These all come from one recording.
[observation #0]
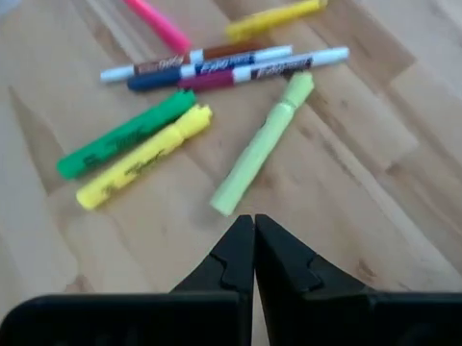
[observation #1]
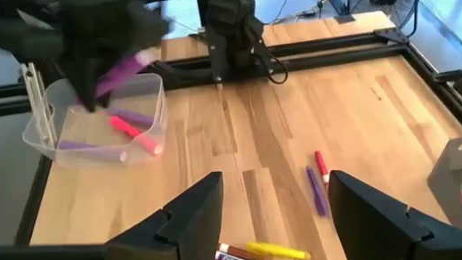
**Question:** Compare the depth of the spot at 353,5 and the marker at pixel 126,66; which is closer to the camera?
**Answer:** Looks like the marker at pixel 126,66.

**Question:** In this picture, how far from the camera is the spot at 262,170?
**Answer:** Its depth is about 46.6 centimetres.

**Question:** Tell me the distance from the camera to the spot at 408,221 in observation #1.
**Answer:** Approximately 6.3 centimetres.

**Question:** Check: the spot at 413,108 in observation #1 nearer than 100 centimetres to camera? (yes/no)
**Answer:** Yes.

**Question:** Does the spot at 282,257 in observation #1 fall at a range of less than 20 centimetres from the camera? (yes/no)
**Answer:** No.

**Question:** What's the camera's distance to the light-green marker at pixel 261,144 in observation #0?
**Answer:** Close to 22.8 centimetres.

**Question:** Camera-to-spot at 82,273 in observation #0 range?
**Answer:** I'd say 24.1 centimetres.

